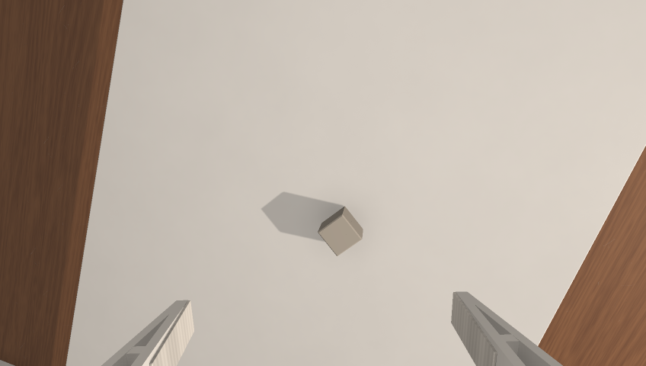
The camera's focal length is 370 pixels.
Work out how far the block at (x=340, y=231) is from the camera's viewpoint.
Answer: 37.3 centimetres
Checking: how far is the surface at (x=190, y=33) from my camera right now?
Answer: 38.4 centimetres
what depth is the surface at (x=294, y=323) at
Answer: 44.0 centimetres
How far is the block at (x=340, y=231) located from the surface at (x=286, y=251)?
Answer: 8.3 centimetres
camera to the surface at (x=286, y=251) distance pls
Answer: 42.1 centimetres
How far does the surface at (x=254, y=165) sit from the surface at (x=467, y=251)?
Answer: 24.9 centimetres
